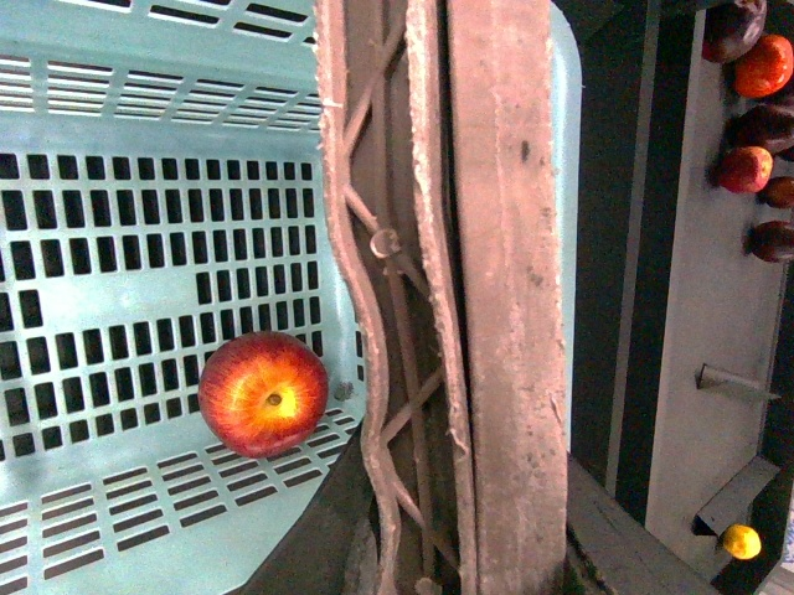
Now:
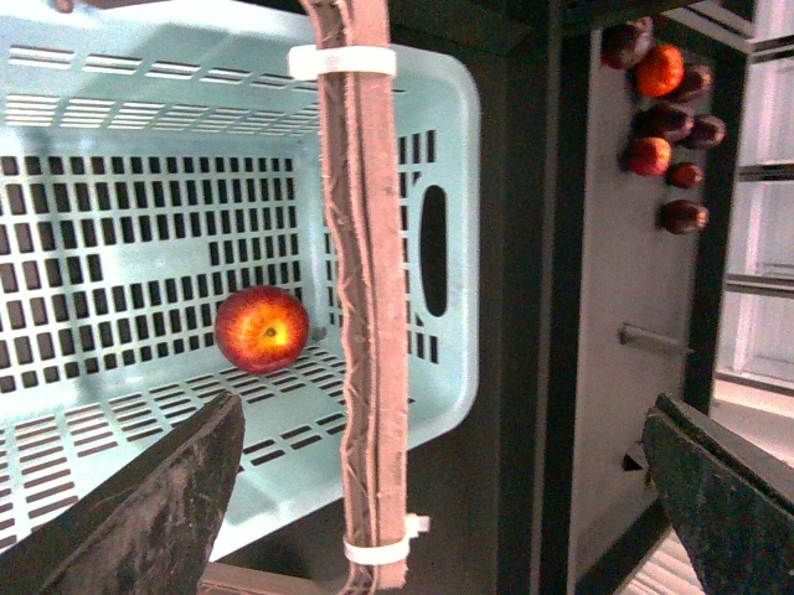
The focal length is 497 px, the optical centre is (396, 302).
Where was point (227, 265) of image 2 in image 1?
[222, 304]
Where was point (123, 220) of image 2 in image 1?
[74, 242]
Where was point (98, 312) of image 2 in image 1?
[35, 370]
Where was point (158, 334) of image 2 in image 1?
[122, 397]
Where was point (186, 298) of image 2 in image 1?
[164, 347]
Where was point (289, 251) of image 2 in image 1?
[306, 284]
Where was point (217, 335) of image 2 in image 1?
[201, 402]
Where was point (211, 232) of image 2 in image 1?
[200, 259]
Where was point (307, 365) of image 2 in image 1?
[324, 439]
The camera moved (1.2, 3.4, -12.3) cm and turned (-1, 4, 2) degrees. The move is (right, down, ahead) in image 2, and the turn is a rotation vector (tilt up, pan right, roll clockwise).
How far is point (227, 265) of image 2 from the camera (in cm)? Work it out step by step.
Same point in image 1: (222, 304)
Lens distortion: small
Corrected for the turn = (222, 304) rotated by (1, -4, -2) degrees = (182, 302)
Parallax in x = 182 − 227 = -45 px
Pixels from centre = 182 − 396 = -214 px
Depth = (focal length × move right − pixels from centre × move ahead) ÷ parallax = (497 × 1.2 − (-214) × (-12.3)) ÷ (-45) = (596.4 − 2632.2) ÷ (-45) = -2035.8 ÷ (-45) = 45.2 cm
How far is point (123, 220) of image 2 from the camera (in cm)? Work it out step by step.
Same point in image 1: (74, 242)
Lens distortion: small
Corrected for the turn = (74, 242) rotated by (1, -4, -2) degrees = (19, 242)
Parallax in x = 19 − 123 = -104 px
Pixels from centre = 19 − 396 = -377 px
Depth = (focal length × move right − pixels from centre × move ahead) ÷ parallax = (497 × 1.2 − (-377) × (-12.3)) ÷ (-104) = (596.4 − 4637.1) ÷ (-104) = -4040.7 ÷ (-104) = 38.9 cm
